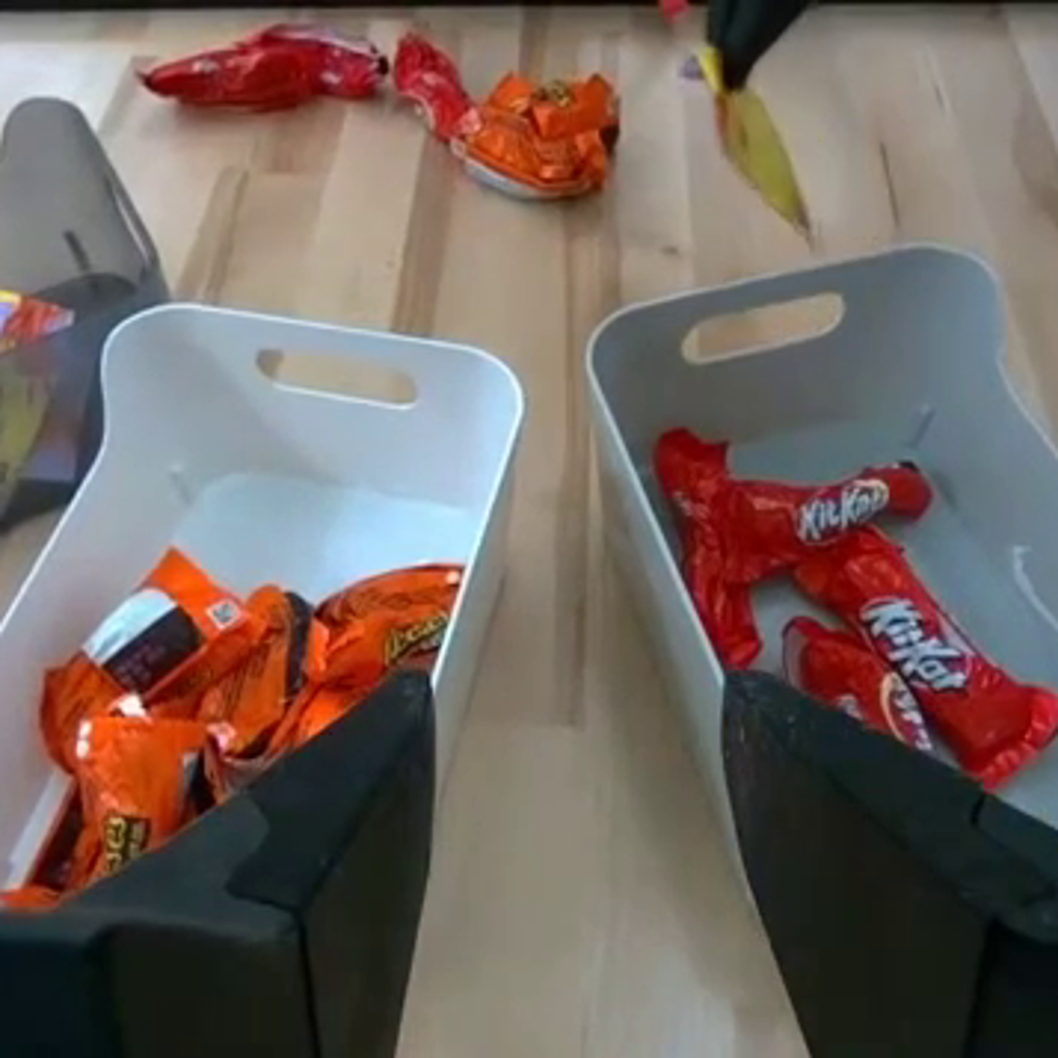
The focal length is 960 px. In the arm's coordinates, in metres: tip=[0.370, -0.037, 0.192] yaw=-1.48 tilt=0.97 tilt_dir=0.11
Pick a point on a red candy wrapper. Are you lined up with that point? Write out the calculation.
Red candy wrapper: at (997, 715)
Spot straight below the gripper: (554, 1017)
Error right in the picture ≈ 0.136 m
Error up in the picture ≈ 0.077 m
Picture right, in the arm's axes = (cos(yaw), sin(yaw)) = (cos(-1.48), sin(-1.48)) = (0.091, -0.996)
Picture up, in the arm's axes = (-sin(yaw), cos(yaw)) = (0.996, 0.091)
Move = error right * picture right + error up * picture up = 0.136 * (0.091, -0.996) + 0.077 * (0.996, 0.091) = (0.089, -0.128) m
Target = tip + move = (0.370, -0.037) + (0.089, -0.128) = (0.459, -0.165) m
Length of the move = sqrt(0.089^2 + (-0.128)^2) = 0.156 m
Lined up (within 0.02 m)? 0.156 >= 0.02, so no
